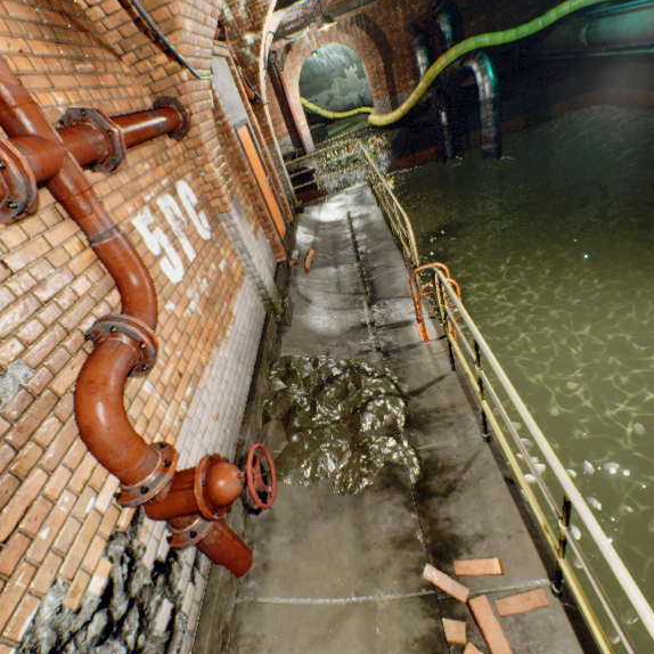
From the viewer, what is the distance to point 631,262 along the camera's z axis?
12449mm

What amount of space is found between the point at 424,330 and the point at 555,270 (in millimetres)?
12079

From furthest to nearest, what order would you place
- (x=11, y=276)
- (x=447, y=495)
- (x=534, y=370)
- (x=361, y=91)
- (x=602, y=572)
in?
(x=361, y=91), (x=534, y=370), (x=602, y=572), (x=447, y=495), (x=11, y=276)

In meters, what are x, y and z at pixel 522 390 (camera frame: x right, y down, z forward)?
(5.34, 1.74, 9.87)

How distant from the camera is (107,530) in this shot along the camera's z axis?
5.98 feet

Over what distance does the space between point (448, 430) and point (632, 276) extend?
12417mm

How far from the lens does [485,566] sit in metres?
2.50

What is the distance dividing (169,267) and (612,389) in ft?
35.5

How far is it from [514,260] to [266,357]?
46.1 feet

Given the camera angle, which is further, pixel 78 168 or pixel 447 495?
pixel 447 495

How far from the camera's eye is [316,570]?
2.70 m

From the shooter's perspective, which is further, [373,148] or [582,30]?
[373,148]

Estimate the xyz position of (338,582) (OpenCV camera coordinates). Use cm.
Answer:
(9, 190, 263)

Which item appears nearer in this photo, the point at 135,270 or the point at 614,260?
the point at 135,270

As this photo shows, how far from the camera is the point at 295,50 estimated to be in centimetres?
1554

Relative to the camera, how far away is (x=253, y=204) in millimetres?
6207

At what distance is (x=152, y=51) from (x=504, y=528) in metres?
4.99

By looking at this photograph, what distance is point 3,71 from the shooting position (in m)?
1.83

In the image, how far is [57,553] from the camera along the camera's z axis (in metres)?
1.56

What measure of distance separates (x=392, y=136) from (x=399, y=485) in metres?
16.1

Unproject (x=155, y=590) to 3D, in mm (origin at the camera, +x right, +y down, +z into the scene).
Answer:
(-962, 1483, 1993)

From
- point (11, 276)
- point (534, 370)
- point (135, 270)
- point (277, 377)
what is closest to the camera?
point (11, 276)

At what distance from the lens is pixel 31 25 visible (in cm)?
237
